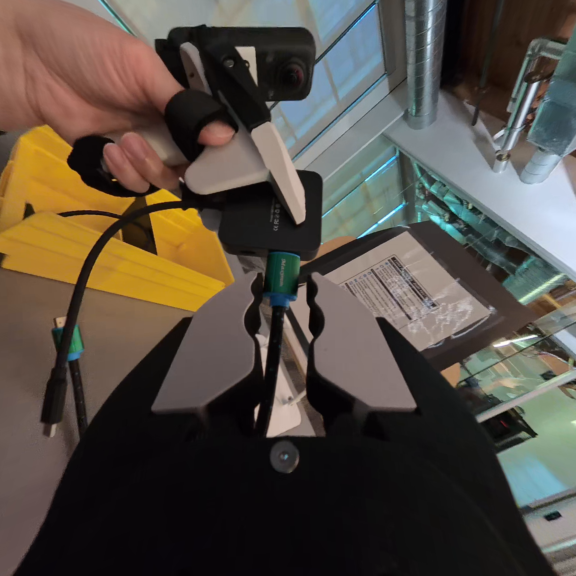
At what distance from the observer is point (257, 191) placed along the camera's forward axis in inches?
5.93

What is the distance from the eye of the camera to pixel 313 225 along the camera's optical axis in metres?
0.145

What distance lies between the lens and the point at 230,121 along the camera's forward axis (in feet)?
0.455

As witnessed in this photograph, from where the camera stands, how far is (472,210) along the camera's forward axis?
316.8 centimetres

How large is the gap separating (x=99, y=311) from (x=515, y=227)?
3138mm

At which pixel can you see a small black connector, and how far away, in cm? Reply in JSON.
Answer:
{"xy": [54, 402], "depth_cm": 13.9}

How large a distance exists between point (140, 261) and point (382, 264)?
407 millimetres

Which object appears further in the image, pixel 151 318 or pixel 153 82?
pixel 151 318

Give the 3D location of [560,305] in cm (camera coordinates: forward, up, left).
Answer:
(316.9, -22.6, -357.8)

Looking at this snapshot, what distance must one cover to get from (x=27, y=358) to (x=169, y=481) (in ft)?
0.976

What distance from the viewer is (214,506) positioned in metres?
0.043

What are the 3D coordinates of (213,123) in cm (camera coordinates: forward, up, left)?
(13.4, 9.1, 4.1)

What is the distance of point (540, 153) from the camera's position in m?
2.035

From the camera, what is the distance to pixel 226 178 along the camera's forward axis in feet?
0.444

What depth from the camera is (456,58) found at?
2.842 metres

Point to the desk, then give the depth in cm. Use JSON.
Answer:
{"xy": [124, 318], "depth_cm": 34.5}

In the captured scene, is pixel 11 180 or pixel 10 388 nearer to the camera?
pixel 10 388

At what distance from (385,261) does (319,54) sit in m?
3.233

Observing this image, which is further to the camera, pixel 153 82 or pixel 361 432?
pixel 153 82

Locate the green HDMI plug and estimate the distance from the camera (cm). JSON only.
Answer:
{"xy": [282, 274], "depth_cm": 13.6}
